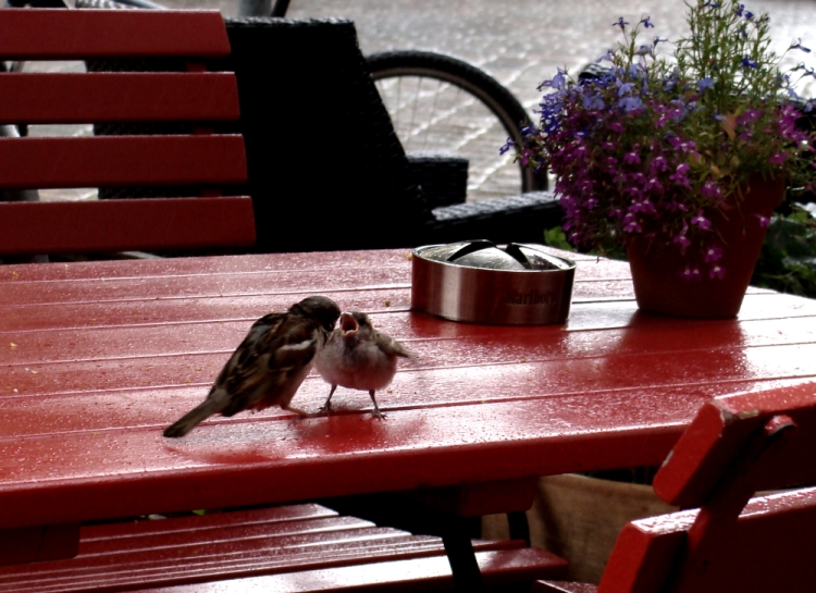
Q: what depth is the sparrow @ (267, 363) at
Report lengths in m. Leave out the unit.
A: 1.25
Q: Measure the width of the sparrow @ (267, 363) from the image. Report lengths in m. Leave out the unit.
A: 0.07
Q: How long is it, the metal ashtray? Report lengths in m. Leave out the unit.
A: 0.13
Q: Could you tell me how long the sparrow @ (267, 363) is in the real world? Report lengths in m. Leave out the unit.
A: 0.15
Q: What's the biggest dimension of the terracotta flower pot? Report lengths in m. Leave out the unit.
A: 0.16
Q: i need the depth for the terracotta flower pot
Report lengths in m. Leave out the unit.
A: 1.56
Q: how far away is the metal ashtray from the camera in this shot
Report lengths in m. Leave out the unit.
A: 1.49
